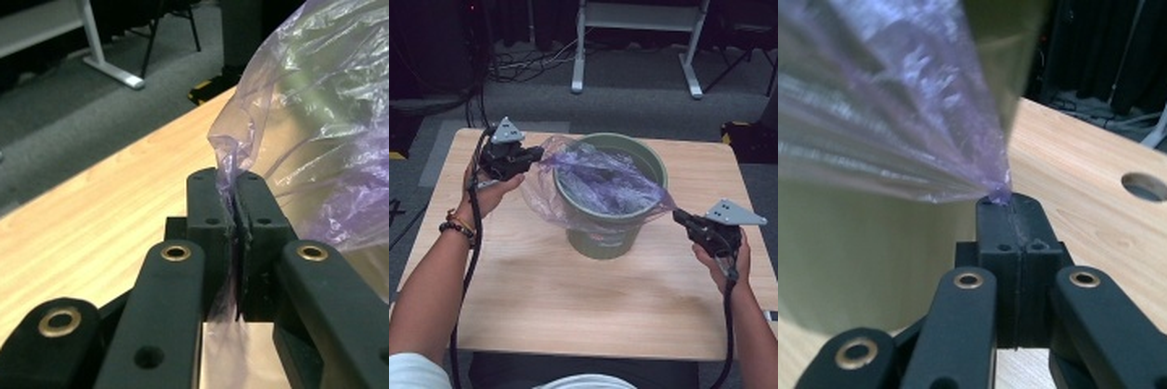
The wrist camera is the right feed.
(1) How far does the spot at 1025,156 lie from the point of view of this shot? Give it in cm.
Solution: Roughly 38.2 cm.
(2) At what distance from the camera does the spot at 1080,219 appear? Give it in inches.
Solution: Looks like 12.2 in.
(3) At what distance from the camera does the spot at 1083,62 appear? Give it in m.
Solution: Approximately 2.028 m.
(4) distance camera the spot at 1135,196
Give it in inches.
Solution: Approximately 13.4 in.
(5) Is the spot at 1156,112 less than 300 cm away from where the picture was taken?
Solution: Yes
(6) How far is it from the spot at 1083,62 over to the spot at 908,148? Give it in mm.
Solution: ~2168 mm
